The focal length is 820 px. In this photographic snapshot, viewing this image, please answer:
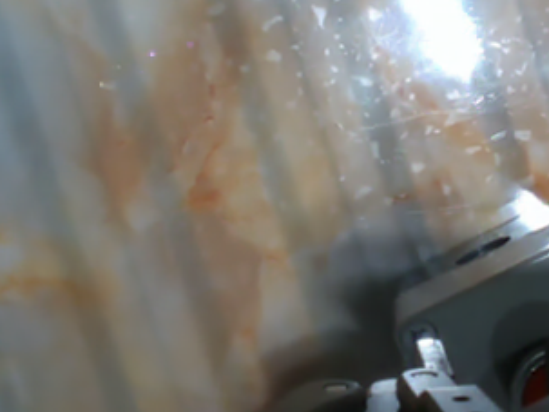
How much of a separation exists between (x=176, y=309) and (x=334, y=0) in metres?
0.140

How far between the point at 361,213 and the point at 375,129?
0.034m

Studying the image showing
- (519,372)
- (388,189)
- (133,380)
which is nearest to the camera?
(519,372)

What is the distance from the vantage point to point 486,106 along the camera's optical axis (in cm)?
31.8

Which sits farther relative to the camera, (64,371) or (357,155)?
(64,371)

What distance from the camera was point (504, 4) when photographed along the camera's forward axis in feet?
1.027

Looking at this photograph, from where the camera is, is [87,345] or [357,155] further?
[87,345]

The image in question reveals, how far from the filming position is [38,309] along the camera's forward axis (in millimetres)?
351

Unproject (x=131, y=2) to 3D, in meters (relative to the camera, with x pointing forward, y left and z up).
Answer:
(0.335, 0.057, 0.082)

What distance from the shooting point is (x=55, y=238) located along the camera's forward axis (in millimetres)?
348

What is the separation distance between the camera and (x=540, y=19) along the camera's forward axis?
12.26 inches

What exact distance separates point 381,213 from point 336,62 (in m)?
0.063

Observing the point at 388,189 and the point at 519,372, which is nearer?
the point at 519,372

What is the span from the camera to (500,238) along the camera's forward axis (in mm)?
315

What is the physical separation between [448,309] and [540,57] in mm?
125

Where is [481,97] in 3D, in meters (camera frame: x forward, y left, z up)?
(0.318, -0.082, 0.043)

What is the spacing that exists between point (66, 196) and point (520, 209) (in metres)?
0.184

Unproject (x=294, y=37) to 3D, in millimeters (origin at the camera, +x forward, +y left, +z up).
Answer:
(326, -8, 68)

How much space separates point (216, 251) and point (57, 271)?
66 mm

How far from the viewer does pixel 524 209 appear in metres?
0.319

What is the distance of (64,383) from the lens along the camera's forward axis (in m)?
0.353

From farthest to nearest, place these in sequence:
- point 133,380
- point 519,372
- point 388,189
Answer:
point 133,380 > point 388,189 > point 519,372

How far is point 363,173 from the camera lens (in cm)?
32.7
